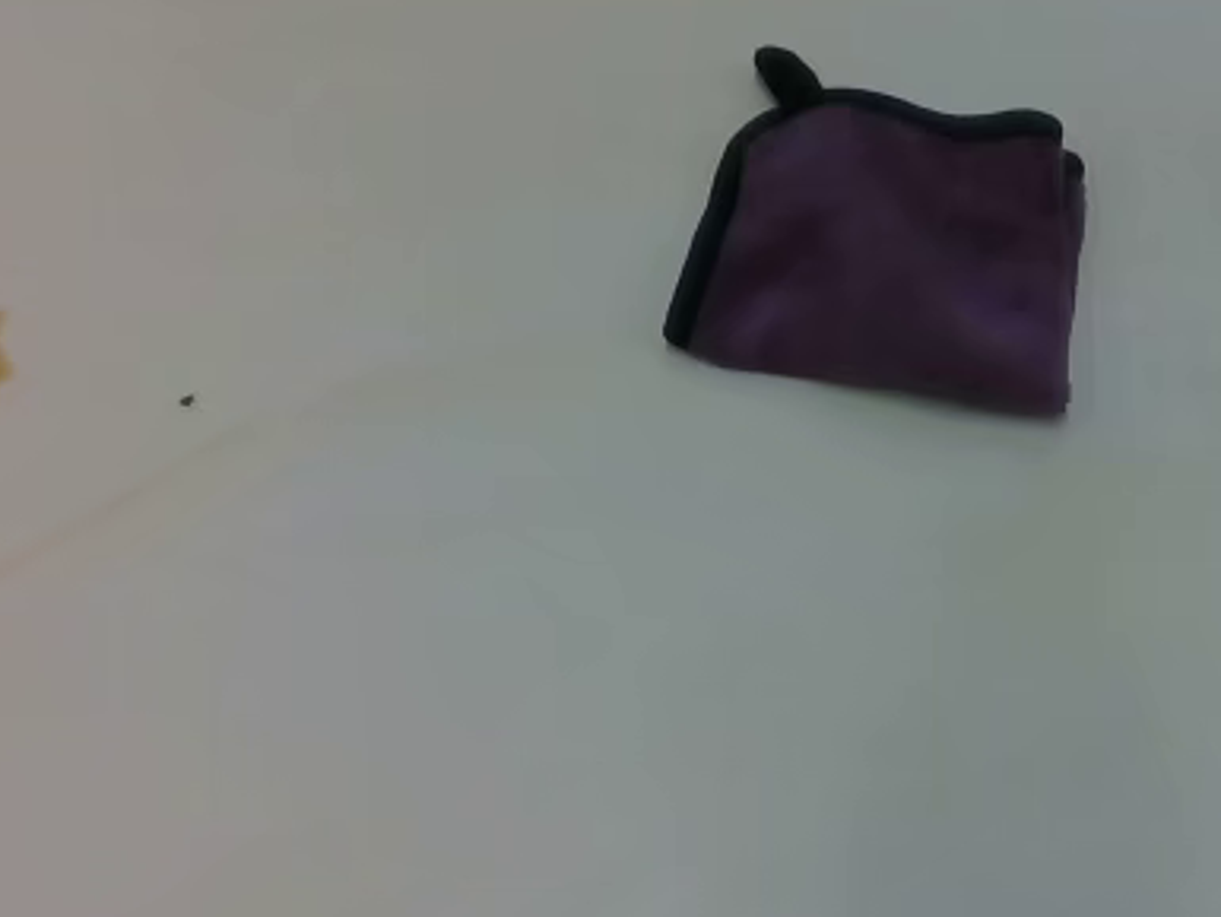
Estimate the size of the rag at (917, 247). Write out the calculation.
True size ~ 11.9 cm
Endpoints: (708, 197), (1078, 287)
Size in pixels = sqrt((1078 - 708)**2 + (287 - 197)**2) = 381 px
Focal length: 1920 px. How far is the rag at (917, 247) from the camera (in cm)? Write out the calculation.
Distance = focal length * true size / size in pixels = 1920 * 11.9 / 381 = 60.0 cm
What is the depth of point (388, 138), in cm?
63.2
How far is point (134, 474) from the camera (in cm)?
56.0
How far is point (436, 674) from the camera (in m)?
0.532
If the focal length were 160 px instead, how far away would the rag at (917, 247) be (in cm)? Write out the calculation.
Distance = focal length * true size / size in pixels = 160 * 11.9 / 381 = 5.0 cm
